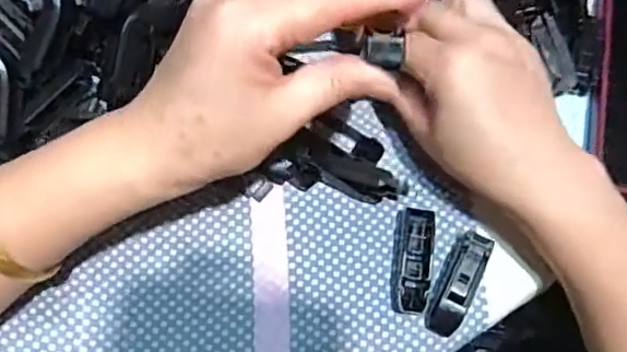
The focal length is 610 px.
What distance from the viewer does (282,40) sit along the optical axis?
8.77 inches

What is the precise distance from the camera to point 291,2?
0.218 metres

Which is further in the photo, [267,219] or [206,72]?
[267,219]

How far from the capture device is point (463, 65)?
29.3 centimetres

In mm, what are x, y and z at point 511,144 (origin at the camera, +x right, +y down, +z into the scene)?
(92, -14, 286)

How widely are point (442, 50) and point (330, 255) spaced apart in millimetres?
123

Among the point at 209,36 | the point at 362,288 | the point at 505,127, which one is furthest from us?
the point at 362,288

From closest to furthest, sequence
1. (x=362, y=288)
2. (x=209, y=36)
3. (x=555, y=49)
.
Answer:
(x=209, y=36) → (x=362, y=288) → (x=555, y=49)

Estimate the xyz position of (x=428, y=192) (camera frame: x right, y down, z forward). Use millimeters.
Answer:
(66, 10, 350)

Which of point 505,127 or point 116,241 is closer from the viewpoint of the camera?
point 505,127

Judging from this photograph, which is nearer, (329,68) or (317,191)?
(329,68)

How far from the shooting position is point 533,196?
29.1cm

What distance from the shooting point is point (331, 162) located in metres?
0.350

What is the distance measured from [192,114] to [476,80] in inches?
5.50

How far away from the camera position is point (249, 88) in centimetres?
22.9

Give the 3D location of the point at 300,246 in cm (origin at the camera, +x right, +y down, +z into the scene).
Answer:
(-0.7, 3.8, 33.5)

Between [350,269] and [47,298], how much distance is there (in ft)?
0.522

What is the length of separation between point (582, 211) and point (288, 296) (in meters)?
0.153

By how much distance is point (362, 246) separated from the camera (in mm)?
337

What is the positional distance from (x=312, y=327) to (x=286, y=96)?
138 millimetres

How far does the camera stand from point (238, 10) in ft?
0.705

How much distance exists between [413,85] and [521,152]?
0.213 ft

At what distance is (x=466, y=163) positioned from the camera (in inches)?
11.74
